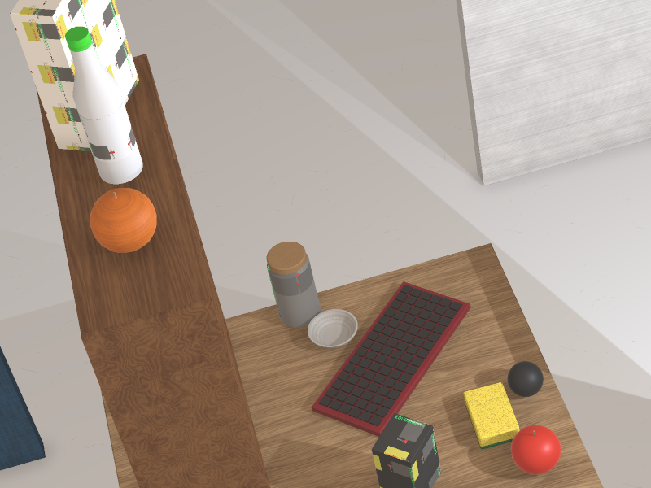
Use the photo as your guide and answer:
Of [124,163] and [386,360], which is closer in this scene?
[124,163]

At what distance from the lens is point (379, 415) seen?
103.80 inches

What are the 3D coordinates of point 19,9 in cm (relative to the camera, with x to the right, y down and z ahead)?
(-39.1, -30.0, 212.4)

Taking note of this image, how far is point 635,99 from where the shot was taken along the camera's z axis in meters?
3.848

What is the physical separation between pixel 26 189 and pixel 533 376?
1933mm

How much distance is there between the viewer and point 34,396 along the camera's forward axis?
3675 millimetres

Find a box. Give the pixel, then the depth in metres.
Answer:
(406, 455), 2.447 metres

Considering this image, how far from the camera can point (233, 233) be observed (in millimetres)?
3942

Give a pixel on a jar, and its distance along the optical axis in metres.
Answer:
[293,284], 2.737 metres

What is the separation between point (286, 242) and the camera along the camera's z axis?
2757mm

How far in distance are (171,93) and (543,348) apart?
1.335 meters

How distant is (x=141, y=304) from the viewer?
2050 millimetres

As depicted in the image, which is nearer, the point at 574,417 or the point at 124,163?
the point at 124,163

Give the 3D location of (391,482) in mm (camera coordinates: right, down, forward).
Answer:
(99, 360, 2505)

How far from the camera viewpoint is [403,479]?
2.481 m

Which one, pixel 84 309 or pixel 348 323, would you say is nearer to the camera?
pixel 84 309

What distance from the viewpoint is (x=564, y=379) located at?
11.409ft

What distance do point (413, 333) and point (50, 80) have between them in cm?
83.7

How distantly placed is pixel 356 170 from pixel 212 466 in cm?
186.2
